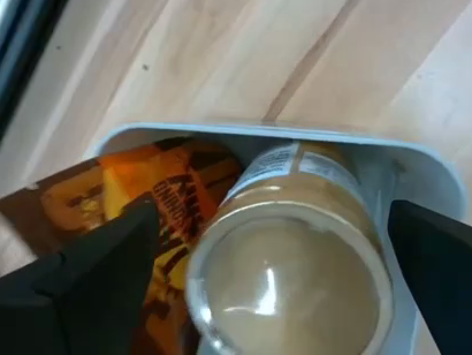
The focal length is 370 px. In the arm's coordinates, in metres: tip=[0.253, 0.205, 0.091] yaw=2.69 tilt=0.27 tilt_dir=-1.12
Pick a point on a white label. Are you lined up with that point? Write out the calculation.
White label: pixel (312, 165)
Spot straight below the gripper: (274, 215)
Error right in the picture ≈ 0.009 m
Error up in the picture ≈ 0.011 m
Picture right, in the arm's axes = (cos(yaw), sin(yaw)) = (cos(2.69), sin(2.69)) = (-0.900, 0.436)
Picture up, in the arm's axes = (-sin(yaw), cos(yaw)) = (-0.436, -0.900)
Move = error right × picture right + error up × picture up = 0.009 × (-0.900, 0.436) + 0.011 × (-0.436, -0.900) = (-0.013, -0.006) m
New position = tip + move = (0.253, 0.205) + (-0.013, -0.006) = (0.240, 0.199) m
Length of the move = √((-0.013)² + (-0.006)²) = 0.014 m
Lined up (within 0.02 m)? 0.014 < 0.02, so yes
